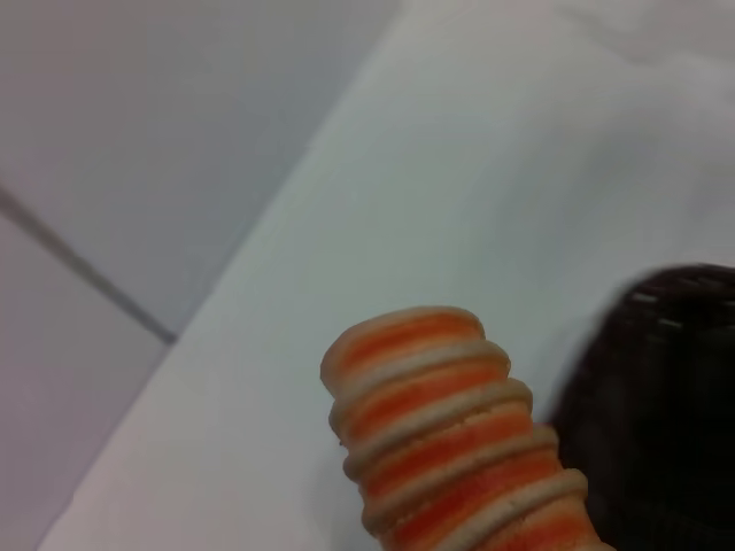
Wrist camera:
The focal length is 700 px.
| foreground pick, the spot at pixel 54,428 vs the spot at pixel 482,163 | the spot at pixel 54,428 |
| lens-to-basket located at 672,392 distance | 41 centimeters |
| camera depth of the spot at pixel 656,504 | 39 centimeters |
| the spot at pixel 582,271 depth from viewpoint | 46 centimeters |
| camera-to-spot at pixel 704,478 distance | 38 centimeters |
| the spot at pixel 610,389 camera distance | 41 centimeters |
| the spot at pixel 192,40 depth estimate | 43 centimeters |
